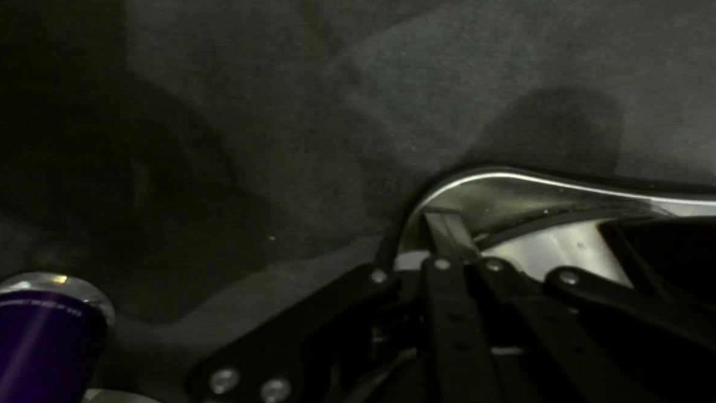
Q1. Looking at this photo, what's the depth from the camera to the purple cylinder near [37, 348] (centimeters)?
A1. The estimated depth of the purple cylinder near [37, 348] from the camera is 16.8 cm.

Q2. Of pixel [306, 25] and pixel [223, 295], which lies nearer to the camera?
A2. From the camera's viewpoint, the closer of pixel [306, 25] and pixel [223, 295] is pixel [306, 25].

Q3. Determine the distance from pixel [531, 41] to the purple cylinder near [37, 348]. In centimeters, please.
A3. Between pixel [531, 41] and the purple cylinder near [37, 348], the distance is 20.5 cm.

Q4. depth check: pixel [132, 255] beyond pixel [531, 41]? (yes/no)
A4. Yes.

